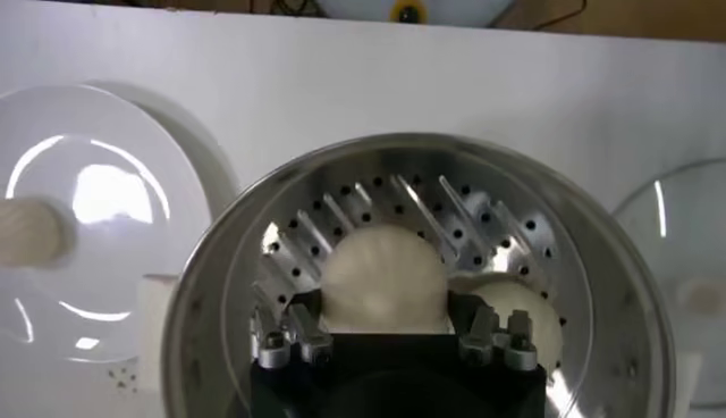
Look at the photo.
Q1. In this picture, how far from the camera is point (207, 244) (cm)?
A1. 20.5 cm.

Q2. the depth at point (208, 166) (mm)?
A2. 422 mm.

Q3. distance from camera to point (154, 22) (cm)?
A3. 40.0 cm.

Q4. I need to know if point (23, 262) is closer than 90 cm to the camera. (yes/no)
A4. Yes.

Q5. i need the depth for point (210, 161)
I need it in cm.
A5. 42.0 cm.

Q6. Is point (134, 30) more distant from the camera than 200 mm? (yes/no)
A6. Yes.

